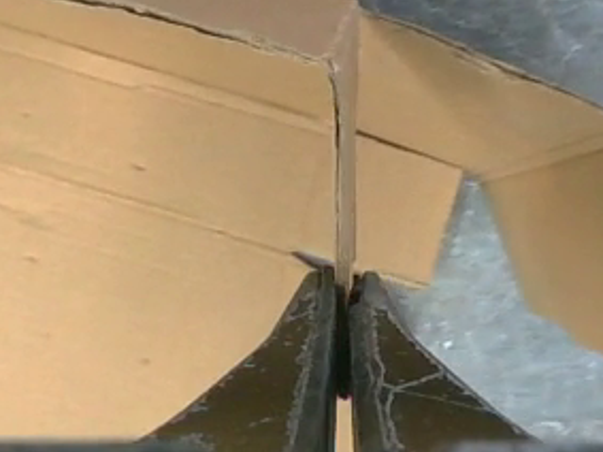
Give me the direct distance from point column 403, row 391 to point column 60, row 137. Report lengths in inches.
11.5

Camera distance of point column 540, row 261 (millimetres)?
338

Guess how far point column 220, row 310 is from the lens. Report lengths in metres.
0.366

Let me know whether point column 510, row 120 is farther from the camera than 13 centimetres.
Yep

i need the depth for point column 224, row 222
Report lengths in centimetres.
35.9

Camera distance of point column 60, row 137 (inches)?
14.0

